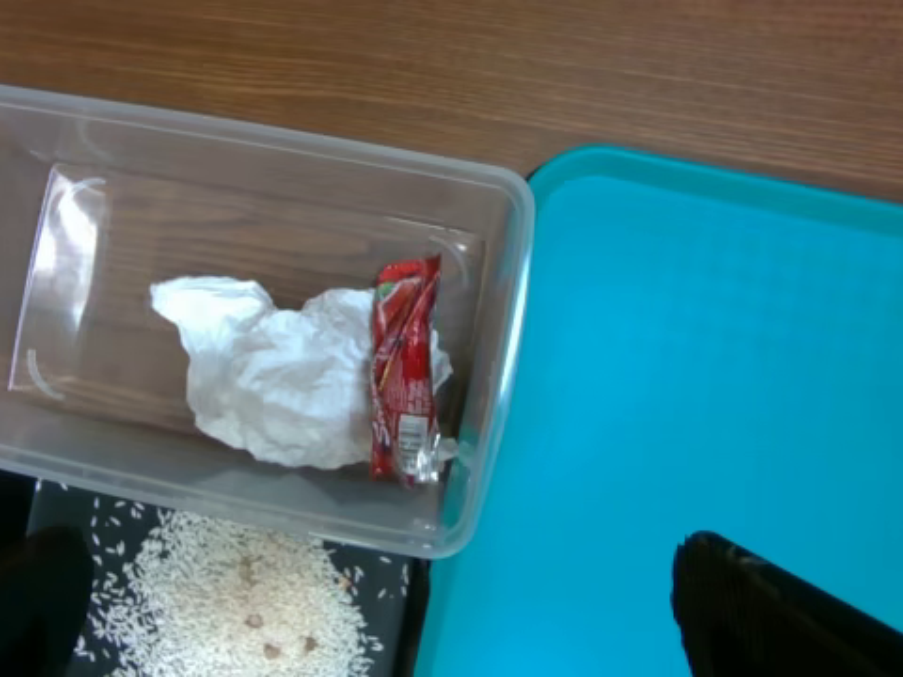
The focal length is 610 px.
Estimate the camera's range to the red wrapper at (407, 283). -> Around 36.1 cm
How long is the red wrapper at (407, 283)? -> Around 12.8 cm
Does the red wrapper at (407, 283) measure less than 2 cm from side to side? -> No
